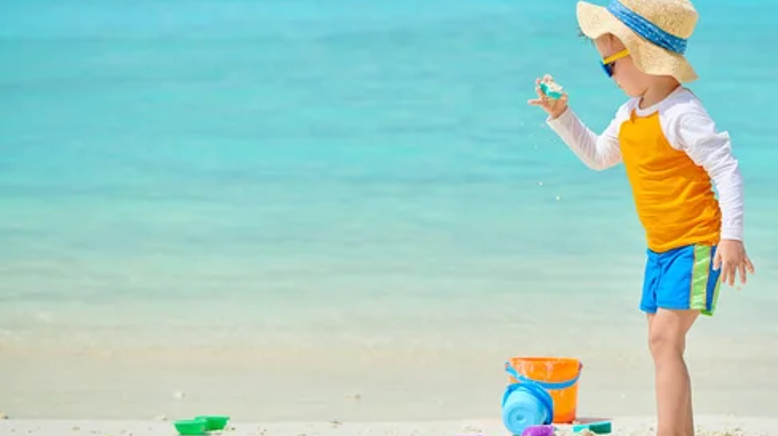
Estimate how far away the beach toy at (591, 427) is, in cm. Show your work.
Opposite edges: (571, 427), (612, 427)
True span ≈ 11.2 cm
Span in the image = 612 − 571 = 41 px
Focal length ≈ 2790 px
Depth = focal length × true span ÷ span in the image = 2790 × 11.2 ÷ 41 = 762.1 cm
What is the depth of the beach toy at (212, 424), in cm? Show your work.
Opposite edges: (195, 418), (229, 416)
True span ≈ 9.5 cm
Span in the image = √((229 − 195)² + (418 − 416)²) = 34 px
Depth = focal length × true span ÷ span in the image = 2790 × 9.5 ÷ 34 = 779.6 cm
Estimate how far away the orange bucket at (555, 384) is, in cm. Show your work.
Opposite edges: (505, 366), (582, 366)
True span ≈ 21.8 cm
Span in the image = 582 − 505 = 77 px
Depth = focal length × true span ÷ span in the image = 2790 × 21.8 ÷ 77 = 789.9 cm
